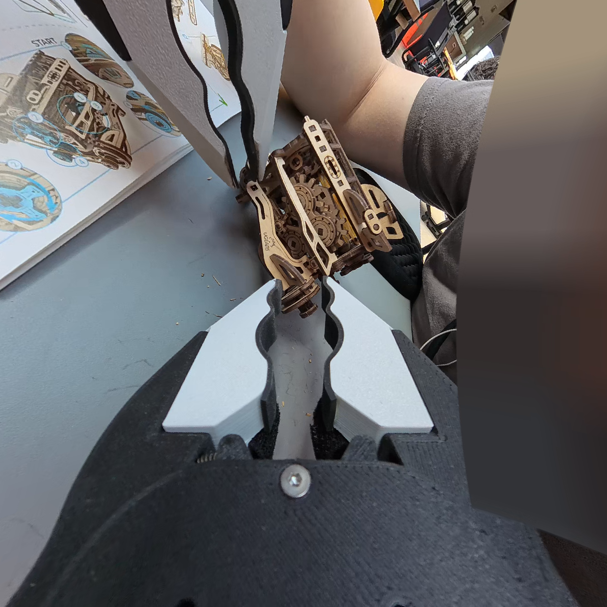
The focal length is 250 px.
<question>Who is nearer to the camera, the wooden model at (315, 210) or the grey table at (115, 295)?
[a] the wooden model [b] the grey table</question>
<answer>b</answer>
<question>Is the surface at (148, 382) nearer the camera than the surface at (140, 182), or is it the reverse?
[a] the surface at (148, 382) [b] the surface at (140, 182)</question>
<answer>a</answer>
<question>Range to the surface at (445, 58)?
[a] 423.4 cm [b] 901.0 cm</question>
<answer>a</answer>
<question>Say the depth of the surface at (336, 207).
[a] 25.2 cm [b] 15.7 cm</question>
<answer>b</answer>
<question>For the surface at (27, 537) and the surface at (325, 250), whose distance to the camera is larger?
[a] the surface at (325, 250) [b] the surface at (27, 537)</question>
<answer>a</answer>
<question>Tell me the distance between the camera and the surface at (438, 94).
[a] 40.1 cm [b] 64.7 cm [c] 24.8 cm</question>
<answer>c</answer>
